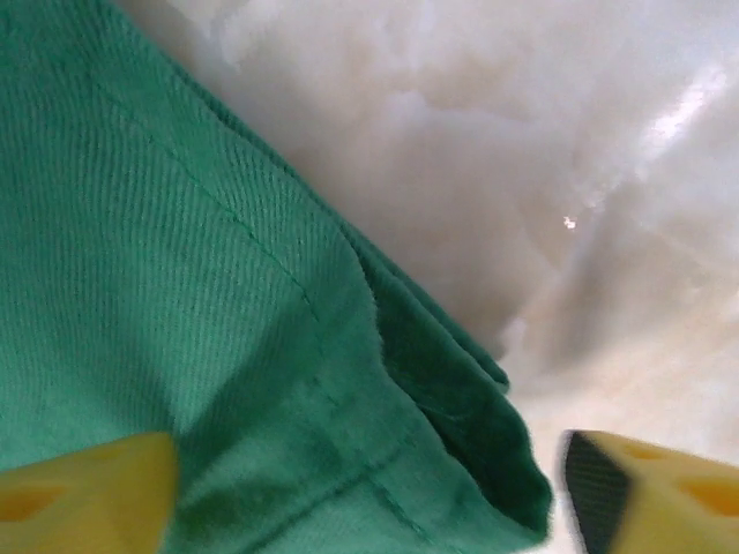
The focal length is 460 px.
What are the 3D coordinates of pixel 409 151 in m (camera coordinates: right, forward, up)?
(0.007, 0.083, 0.024)

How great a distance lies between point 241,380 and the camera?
0.099 m

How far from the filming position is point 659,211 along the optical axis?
88 millimetres

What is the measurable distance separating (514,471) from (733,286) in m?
0.061

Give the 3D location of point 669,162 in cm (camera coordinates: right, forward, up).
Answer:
(5.6, 8.4, 2.3)

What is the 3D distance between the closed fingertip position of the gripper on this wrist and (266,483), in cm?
2.8

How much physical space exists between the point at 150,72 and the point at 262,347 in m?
0.056

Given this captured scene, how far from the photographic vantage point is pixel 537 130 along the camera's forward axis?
0.082 meters

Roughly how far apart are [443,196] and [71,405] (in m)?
0.094

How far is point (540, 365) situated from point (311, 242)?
5.9 cm

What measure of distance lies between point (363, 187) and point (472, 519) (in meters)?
0.074

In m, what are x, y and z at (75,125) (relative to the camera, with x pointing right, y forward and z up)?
(-0.053, 0.081, 0.028)

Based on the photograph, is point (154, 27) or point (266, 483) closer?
point (154, 27)

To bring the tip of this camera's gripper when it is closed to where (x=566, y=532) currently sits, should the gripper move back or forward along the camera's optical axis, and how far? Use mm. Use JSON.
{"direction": "forward", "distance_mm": 35}

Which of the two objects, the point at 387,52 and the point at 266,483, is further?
the point at 266,483

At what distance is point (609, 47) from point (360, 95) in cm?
4.3

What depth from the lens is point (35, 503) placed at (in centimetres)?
7.0

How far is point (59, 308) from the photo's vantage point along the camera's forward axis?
0.094m

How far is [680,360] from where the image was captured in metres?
0.103

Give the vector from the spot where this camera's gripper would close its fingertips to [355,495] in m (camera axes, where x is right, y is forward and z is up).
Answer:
(-0.004, 0.006, -0.012)

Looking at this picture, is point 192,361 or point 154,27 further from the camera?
point 192,361

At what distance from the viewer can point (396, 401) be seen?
0.311ft

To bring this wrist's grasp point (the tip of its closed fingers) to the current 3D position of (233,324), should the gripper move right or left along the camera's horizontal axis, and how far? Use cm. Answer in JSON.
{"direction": "left", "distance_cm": 2.9}

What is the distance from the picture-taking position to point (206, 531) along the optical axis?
0.349ft

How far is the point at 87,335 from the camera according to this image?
96mm
